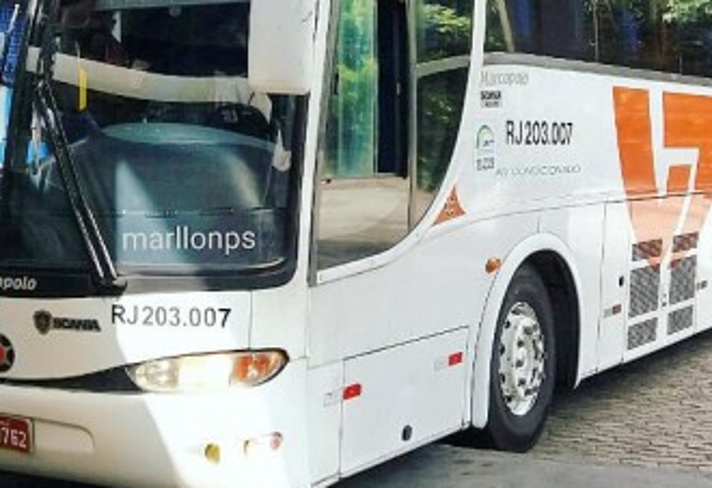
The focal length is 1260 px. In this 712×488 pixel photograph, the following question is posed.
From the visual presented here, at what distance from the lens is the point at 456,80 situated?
19.4 ft

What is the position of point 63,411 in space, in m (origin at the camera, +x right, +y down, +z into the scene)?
(-1.11, 0.63, 4.85)

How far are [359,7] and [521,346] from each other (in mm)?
2296

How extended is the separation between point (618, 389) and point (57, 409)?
4.91 metres

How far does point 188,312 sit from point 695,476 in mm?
2559

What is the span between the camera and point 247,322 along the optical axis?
186 inches

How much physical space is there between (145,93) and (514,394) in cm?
279

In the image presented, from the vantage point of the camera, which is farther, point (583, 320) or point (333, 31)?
point (583, 320)

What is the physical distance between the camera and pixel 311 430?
4.90 metres

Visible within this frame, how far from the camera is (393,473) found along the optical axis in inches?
239

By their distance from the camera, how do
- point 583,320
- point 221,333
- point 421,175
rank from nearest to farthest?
point 221,333
point 421,175
point 583,320

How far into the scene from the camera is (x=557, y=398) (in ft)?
27.7

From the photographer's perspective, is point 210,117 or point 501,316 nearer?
point 210,117

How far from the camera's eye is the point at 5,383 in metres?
5.00

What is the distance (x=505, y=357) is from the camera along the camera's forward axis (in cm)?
658

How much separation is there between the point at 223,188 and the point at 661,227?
443 centimetres

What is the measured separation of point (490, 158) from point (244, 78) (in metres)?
1.81

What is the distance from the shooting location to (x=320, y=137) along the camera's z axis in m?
4.88

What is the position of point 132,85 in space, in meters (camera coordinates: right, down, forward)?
(-0.87, -0.62, 4.86)

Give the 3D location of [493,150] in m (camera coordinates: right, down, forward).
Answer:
(0.68, -0.47, 6.23)

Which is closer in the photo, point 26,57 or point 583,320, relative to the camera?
point 26,57

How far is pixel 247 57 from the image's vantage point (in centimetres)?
474

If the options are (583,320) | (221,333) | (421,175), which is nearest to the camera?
(221,333)
